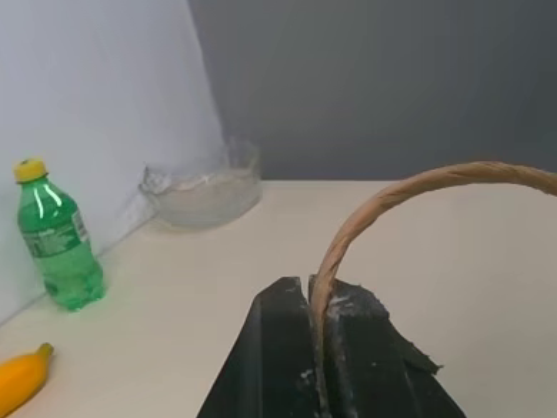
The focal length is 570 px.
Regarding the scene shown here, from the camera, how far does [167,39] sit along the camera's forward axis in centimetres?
80.8

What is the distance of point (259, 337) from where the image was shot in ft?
0.239

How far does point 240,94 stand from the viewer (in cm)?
87.4

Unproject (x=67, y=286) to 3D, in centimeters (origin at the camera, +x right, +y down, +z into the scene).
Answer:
(-21.9, 8.0, 57.9)

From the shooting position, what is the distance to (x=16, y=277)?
1.982 feet

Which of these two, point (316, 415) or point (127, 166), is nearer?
point (316, 415)

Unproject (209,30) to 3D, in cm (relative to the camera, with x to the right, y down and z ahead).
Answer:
(-10.3, -26.3, 84.6)

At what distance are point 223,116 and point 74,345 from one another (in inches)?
19.08

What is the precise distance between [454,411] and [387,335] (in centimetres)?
1.3

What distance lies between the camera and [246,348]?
73 millimetres

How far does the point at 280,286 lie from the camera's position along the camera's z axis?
0.086 metres

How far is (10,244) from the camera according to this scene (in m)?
0.600

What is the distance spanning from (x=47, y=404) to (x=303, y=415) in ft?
1.477

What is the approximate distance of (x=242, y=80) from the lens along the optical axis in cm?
86.1

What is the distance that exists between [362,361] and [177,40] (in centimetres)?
81.6

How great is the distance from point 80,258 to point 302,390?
21.78 inches

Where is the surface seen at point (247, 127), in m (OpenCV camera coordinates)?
(-0.049, -0.127, 0.896)

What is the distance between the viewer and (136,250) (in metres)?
0.693
